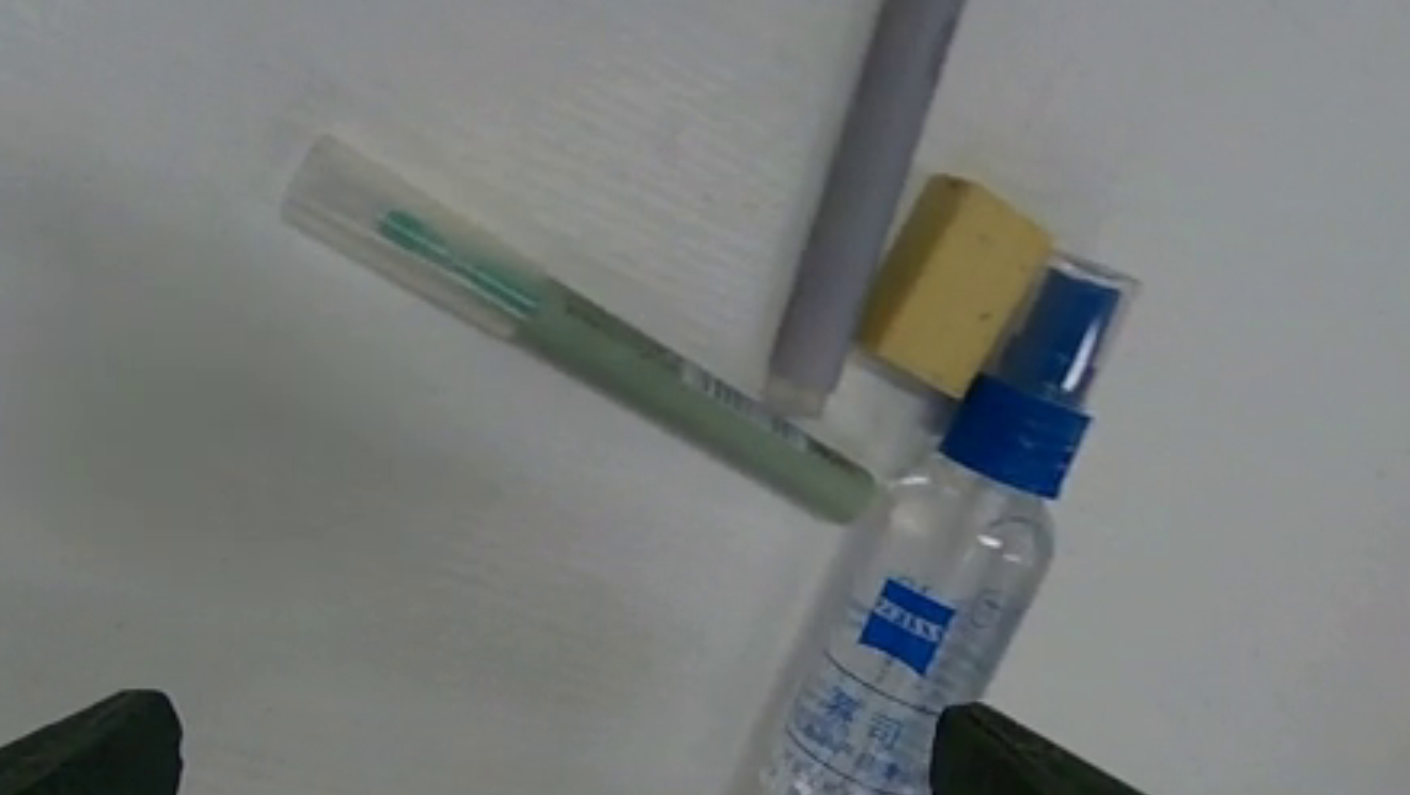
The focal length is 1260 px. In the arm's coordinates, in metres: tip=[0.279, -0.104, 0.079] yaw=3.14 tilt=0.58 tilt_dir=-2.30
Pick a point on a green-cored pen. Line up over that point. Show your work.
Green-cored pen: at (575, 367)
Spot straight below the gripper: (396, 515)
Error right in the picture ≈ 0.029 m
Error up in the picture ≈ 0.023 m
Picture right, in the arm's axes = (cos(yaw), sin(yaw)) = (cos(3.14), sin(3.14)) = (-1.000, 0.002)
Picture up, in the arm's axes = (-sin(yaw), cos(yaw)) = (-0.002, -1.000)
Move = error right · picture right + error up · picture up = 0.029 · (-1.000, 0.002) + 0.023 · (-0.002, -1.000) = (-0.029, -0.023) m
Goal = tip + move = (0.279, -0.104) + (-0.029, -0.023) = (0.250, -0.127) m
Length of the move = √((-0.029)² + (-0.023)²) = 0.037 m
Lined up to begin with (within 0.02 m)? 0.037 ≥ 0.02, so no
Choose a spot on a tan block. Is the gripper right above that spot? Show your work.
Tan block: at (950, 328)
Spot straight below the gripper: (396, 515)
Error right in the picture ≈ 0.096 m
Error up in the picture ≈ 0.024 m
Picture right, in the arm's axes = (cos(yaw), sin(yaw)) = (cos(3.14), sin(3.14)) = (-1.000, 0.002)
Picture up, in the arm's axes = (-sin(yaw), cos(yaw)) = (-0.002, -1.000)
Move = error right · picture right + error up · picture up = 0.096 · (-1.000, 0.002) + 0.024 · (-0.002, -1.000) = (-0.096, -0.024) m
Goal = tip + move = (0.279, -0.104) + (-0.096, -0.024) = (0.183, -0.128) m
Length of the move = √((-0.096)² + (-0.024)²) = 0.099 m
Lined up (within 0.02 m)? 0.099 ≥ 0.02, so no
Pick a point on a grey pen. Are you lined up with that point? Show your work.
Grey pen: at (892, 75)
Spot straight below the gripper: (396, 515)
Error right in the picture ≈ 0.083 m
Error up in the picture ≈ 0.065 m
Picture right, in the arm's axes = (cos(yaw), sin(yaw)) = (cos(3.14), sin(3.14)) = (-1.000, 0.002)
Picture up, in the arm's axes = (-sin(yaw), cos(yaw)) = (-0.002, -1.000)
Move = error right · picture right + error up · picture up = 0.083 · (-1.000, 0.002) + 0.065 · (-0.002, -1.000) = (-0.083, -0.065) m
Goal = tip + move = (0.279, -0.104) + (-0.083, -0.065) = (0.196, -0.169) m
Length of the move = √((-0.083)² + (-0.065)²) = 0.105 m
Lined up (within 0.02 m)? 0.105 ≥ 0.02, so no
